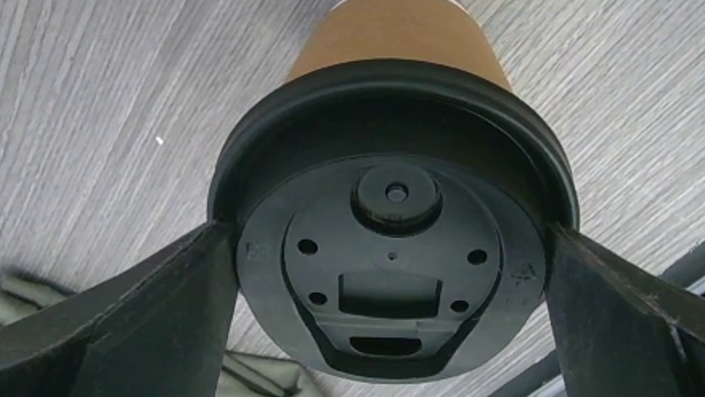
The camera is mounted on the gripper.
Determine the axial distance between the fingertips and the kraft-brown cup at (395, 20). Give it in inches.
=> 2.3
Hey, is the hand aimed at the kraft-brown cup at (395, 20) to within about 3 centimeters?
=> Yep
